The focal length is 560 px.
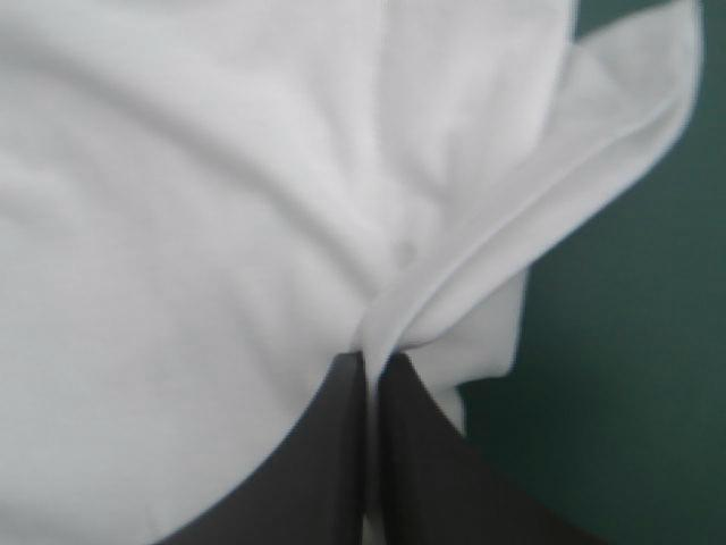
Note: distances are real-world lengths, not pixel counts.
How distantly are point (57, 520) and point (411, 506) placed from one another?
0.590ft

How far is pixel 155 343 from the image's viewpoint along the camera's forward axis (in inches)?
8.07

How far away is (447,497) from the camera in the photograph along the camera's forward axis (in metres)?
0.07

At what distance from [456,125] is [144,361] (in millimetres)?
139

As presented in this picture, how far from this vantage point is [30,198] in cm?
22.0

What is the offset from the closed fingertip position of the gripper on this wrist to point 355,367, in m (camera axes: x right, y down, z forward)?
(-0.003, -0.009, -0.013)

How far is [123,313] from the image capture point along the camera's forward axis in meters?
0.21

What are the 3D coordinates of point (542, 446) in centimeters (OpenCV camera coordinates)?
(5.9, 6.5, 18.3)

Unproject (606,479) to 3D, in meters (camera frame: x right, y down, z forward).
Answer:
(0.077, 0.074, 0.178)

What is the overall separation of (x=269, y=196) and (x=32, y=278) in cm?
10.0

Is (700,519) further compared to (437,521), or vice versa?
(700,519)

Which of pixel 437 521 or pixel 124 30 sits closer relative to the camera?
pixel 437 521

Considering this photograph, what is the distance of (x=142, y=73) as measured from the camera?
8.40 inches

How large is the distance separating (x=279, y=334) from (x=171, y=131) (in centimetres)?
8.6

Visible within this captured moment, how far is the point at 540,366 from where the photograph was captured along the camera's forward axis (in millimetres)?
185

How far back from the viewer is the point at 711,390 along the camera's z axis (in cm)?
17.5

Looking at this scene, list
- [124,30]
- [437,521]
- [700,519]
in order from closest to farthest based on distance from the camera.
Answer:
1. [437,521]
2. [700,519]
3. [124,30]

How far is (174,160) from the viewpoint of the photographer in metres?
0.21

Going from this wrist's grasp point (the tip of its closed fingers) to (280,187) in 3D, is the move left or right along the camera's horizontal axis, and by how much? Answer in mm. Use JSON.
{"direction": "left", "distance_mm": 30}

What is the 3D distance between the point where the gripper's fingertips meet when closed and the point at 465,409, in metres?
0.08

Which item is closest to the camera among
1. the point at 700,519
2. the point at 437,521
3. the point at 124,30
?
the point at 437,521

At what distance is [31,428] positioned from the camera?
0.682ft

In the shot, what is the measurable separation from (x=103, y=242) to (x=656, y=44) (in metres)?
0.21

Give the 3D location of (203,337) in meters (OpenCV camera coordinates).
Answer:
(-0.057, 0.033, 0.202)

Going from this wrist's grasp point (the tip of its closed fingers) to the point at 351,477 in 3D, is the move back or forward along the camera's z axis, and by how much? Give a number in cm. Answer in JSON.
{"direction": "back", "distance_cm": 4.1}

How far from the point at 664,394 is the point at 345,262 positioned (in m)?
0.11
